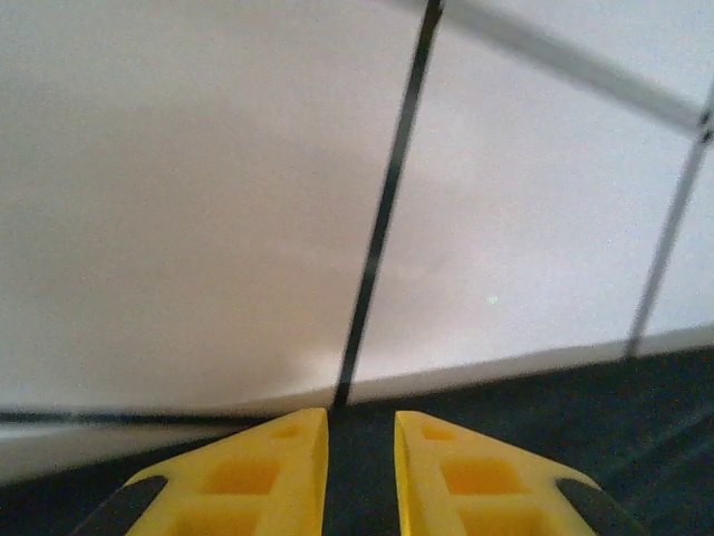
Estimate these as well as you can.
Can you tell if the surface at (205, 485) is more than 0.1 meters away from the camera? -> no
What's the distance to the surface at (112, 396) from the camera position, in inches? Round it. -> 4
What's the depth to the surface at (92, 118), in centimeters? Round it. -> 8
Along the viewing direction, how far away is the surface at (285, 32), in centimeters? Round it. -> 9
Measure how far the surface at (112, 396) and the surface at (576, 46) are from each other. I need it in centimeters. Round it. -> 14
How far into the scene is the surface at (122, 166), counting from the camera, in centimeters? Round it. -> 8
